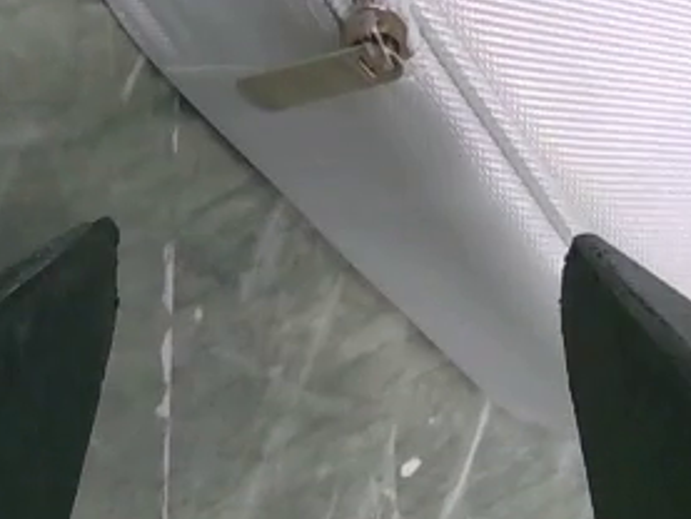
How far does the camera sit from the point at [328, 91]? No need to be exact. Roughly 0.18 m
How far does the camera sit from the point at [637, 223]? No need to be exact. Roughly 0.21 m
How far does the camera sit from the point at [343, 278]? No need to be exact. Roughly 0.28 m
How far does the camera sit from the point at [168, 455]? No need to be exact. Roughly 0.26 m
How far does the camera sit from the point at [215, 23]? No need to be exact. Roughly 0.19 m
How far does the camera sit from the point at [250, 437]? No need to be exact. Roughly 0.27 m
